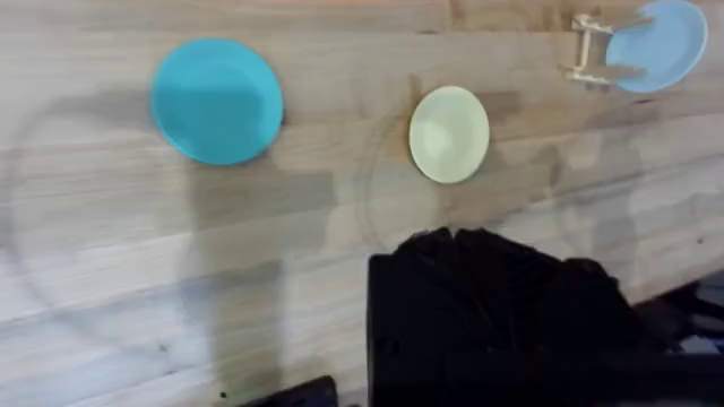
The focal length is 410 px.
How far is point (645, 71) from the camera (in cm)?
54.0
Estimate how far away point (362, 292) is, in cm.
47.9
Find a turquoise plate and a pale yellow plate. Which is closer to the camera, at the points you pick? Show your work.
Turquoise plate: at (217, 101), depth ≈ 38.2 cm
Pale yellow plate: at (449, 133), depth ≈ 49.6 cm
Comparison: 38.2 < 49.6
Answer: turquoise plate
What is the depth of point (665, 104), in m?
0.670
